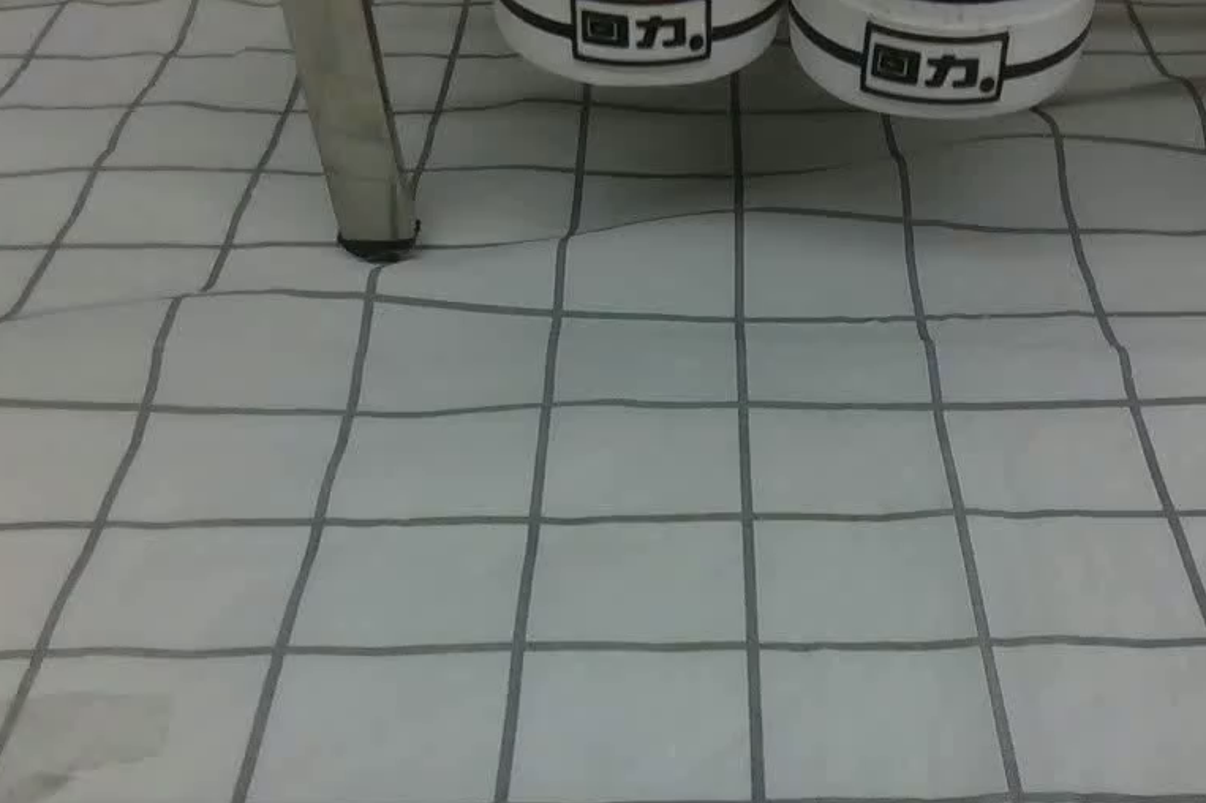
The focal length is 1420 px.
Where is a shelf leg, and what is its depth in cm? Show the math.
Pixel: (351, 124)
Endpoints: (315, 136), (393, 117)
Size in pixels = √((393 − 315)² + (136 − 117)²) = 80 px
Physical size ≈ 2.1 cm
Depth = focal length × physical size / size in pixels = 1420 × 2.1 / 80 = 37.3 cm
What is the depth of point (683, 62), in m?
0.333
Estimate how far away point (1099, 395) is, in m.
0.353
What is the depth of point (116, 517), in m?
0.319
